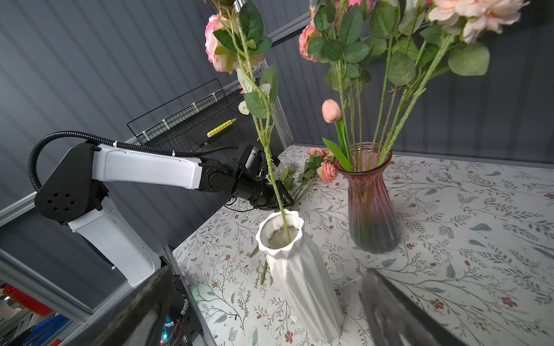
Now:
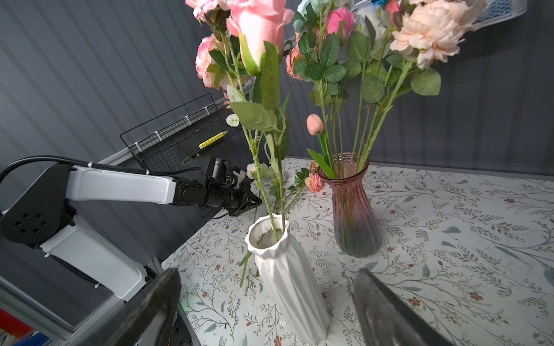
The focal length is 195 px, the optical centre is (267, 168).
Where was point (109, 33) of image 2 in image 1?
[111, 15]
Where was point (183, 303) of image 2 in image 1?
[194, 292]
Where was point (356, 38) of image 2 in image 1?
[382, 10]
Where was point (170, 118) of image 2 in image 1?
[177, 106]
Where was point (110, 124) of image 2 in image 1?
[117, 112]
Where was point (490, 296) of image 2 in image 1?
[525, 303]
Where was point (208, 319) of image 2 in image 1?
[218, 310]
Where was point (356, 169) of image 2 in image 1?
[376, 160]
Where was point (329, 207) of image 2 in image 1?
[343, 199]
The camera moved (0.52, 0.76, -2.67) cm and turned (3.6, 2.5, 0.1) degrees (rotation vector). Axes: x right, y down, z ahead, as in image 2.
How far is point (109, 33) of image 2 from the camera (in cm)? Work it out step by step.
Same point in image 1: (111, 15)
Lens distortion: small, but non-square pixels can throw off triangulation
Depth: about 61.2 cm
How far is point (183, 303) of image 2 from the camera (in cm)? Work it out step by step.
Same point in image 1: (194, 292)
Lens distortion: small, but non-square pixels can throw off triangulation
Depth: about 53.9 cm
